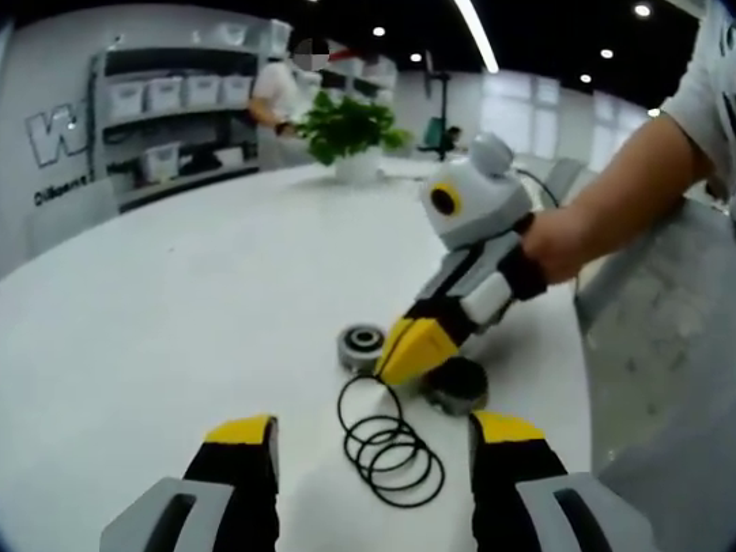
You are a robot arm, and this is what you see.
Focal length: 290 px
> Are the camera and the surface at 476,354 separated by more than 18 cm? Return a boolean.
True
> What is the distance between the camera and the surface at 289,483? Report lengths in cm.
12.6 cm
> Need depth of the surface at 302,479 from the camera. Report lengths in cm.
12.9 cm
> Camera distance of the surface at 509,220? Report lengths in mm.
190 mm
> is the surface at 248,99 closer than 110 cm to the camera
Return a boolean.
False
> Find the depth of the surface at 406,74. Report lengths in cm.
445.3 cm
